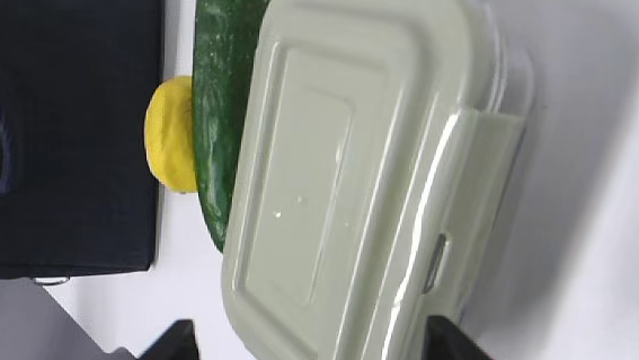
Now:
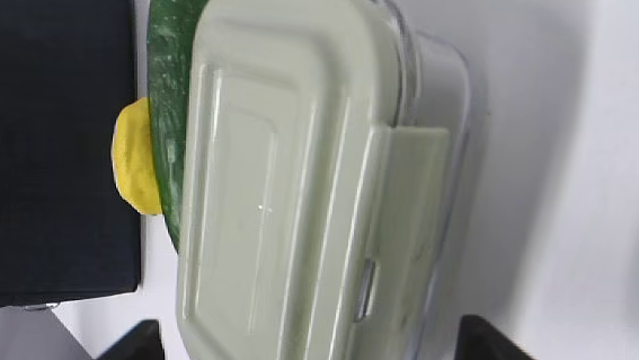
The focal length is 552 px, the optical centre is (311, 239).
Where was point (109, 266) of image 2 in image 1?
[126, 243]
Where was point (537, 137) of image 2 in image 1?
[595, 131]
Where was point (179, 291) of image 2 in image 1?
[228, 263]
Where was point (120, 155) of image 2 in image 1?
[155, 131]
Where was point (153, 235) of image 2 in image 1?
[172, 215]
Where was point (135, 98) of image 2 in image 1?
[161, 78]
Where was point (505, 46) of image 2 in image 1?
[568, 46]
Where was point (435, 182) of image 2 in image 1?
[505, 166]
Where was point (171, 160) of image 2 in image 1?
[213, 139]
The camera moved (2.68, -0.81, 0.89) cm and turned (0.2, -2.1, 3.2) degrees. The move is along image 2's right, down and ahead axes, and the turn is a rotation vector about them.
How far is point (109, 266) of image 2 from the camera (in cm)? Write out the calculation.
Same point in image 1: (126, 243)
Lens distortion: small
With the camera's turn undone = (126, 243) rotated by (-0.2, 2.1, -3.2) degrees = (149, 255)
Parallax in x = 149 - 109 = 40 px
Pixels from centre = 149 - 311 = -162 px
Depth = (focal length * move right - pixels from centre * move ahead) / parallax = (552 * 2.68 - (-162) * 0.89) / 40 = (1479.36 - (-144.18)) / 40 = 1623.54 / 40 = 40.6 cm
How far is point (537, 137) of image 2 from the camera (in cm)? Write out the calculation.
Same point in image 1: (595, 131)
Lens distortion: small
With the camera's turn undone = (595, 131) rotated by (-0.2, 2.1, -3.2) degrees = (614, 114)
Parallax in x = 614 - 537 = 77 px
Pixels from centre = 614 - 311 = 303 px
Depth = (focal length * move right - pixels from centre * move ahead) / parallax = (552 * 2.68 - 303 * 0.89) / 77 = (1479.36 - 269.67) / 77 = 1209.69 / 77 = 15.7 cm
